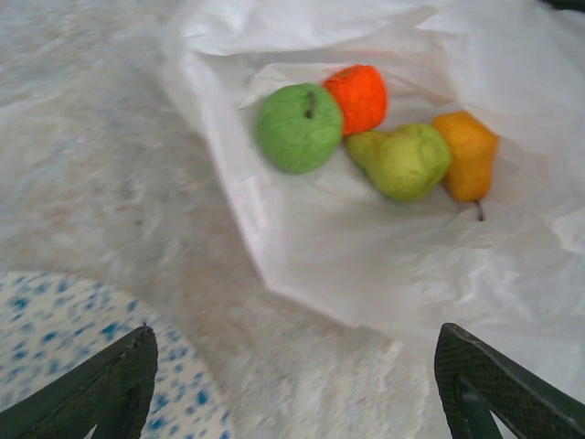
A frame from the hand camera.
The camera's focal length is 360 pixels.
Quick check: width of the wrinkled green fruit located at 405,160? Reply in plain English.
The wrinkled green fruit located at 405,160 measures 2.7 in across.
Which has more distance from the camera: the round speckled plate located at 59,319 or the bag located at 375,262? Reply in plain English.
As for the bag located at 375,262 and the round speckled plate located at 59,319, the farther away is the bag.
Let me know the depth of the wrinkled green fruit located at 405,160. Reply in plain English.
The camera is separated from the wrinkled green fruit located at 405,160 by 11.2 in.
